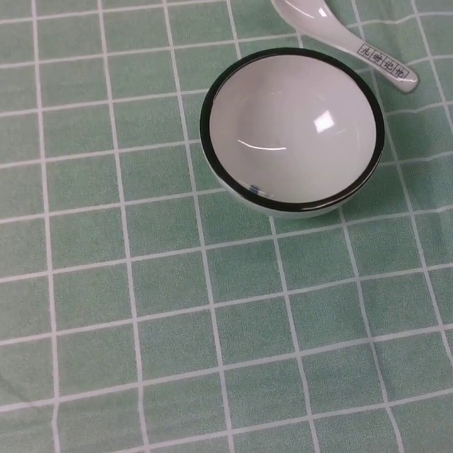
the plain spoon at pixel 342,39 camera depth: 42.8 cm
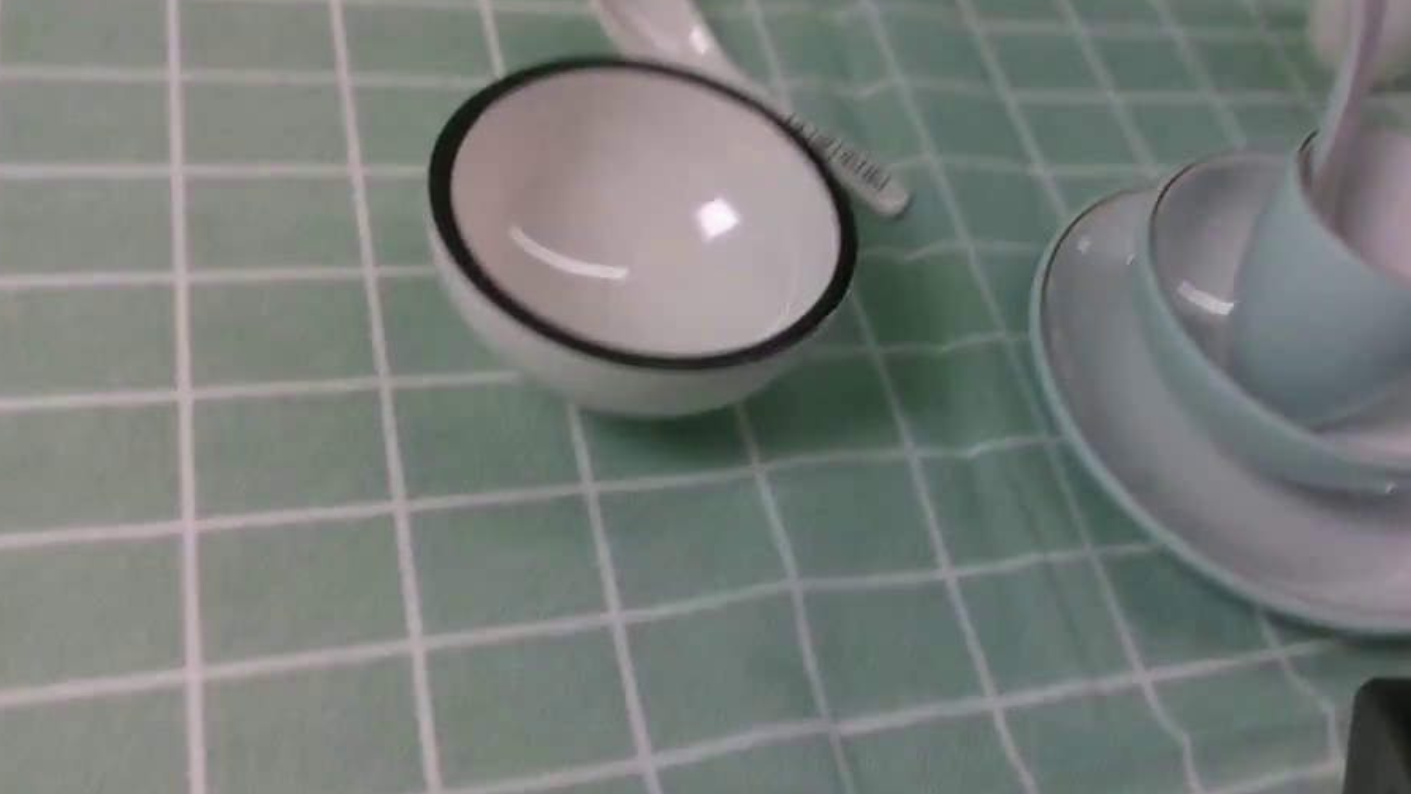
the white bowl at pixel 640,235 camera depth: 41.1 cm
